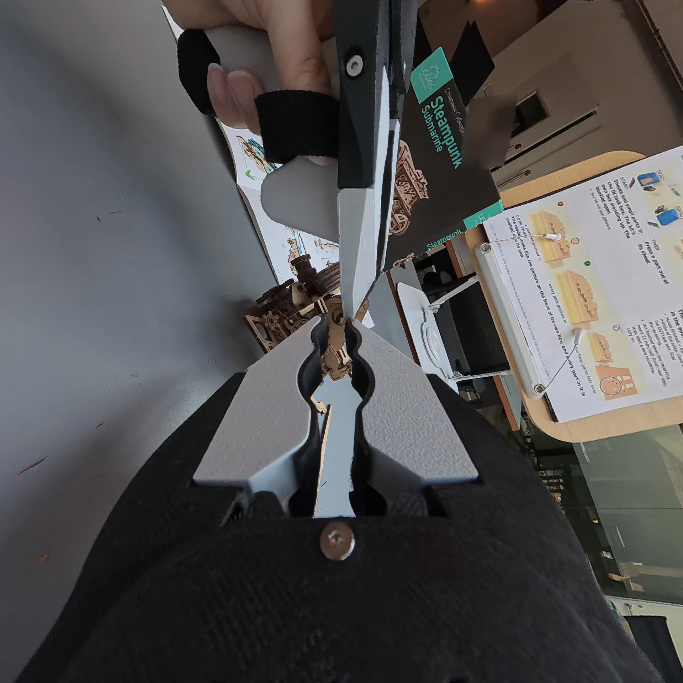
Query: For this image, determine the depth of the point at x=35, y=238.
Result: ~12.0 centimetres
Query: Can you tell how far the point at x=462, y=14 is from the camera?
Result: ~474.6 centimetres
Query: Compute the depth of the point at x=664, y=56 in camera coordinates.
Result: ~297.9 centimetres
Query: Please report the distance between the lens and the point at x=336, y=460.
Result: ~22.8 centimetres
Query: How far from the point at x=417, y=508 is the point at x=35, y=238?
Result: ~17.5 centimetres
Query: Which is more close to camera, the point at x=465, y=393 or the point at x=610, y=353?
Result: the point at x=610, y=353
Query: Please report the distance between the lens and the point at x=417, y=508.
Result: ~5.8 centimetres
